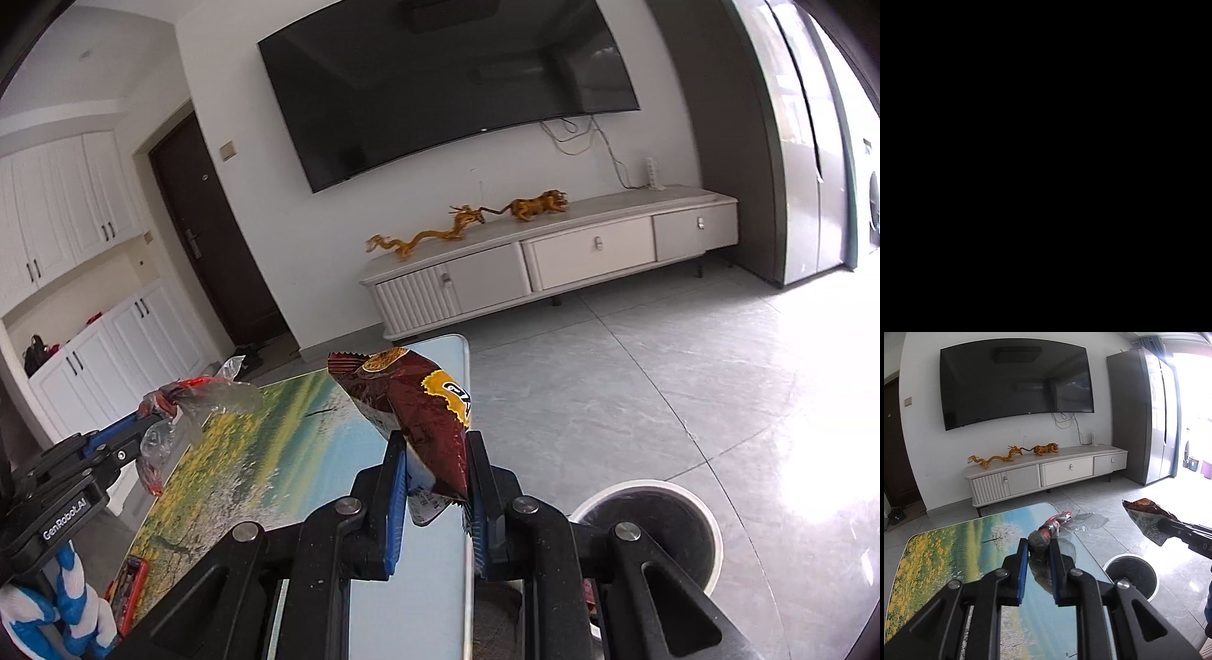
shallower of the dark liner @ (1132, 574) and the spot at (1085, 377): The dark liner @ (1132, 574)
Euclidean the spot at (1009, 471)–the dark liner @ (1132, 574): 112.5 centimetres
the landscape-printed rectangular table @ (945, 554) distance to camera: 35.4 centimetres
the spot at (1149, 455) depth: 146.8 centimetres
